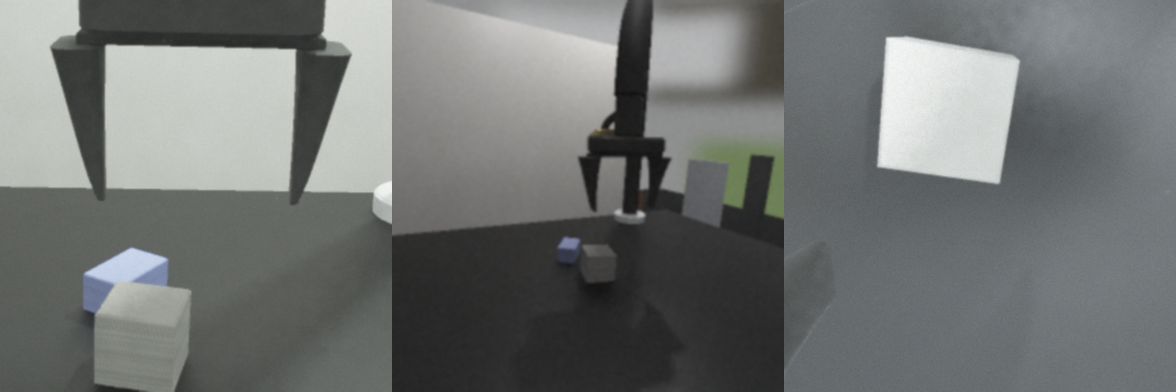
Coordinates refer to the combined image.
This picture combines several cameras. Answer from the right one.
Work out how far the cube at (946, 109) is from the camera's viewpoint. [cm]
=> 16.8 cm
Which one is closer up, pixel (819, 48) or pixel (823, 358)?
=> pixel (819, 48)
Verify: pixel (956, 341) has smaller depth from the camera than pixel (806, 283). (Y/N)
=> N
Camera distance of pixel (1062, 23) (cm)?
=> 20.1 cm
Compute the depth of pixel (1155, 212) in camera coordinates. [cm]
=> 23.2 cm
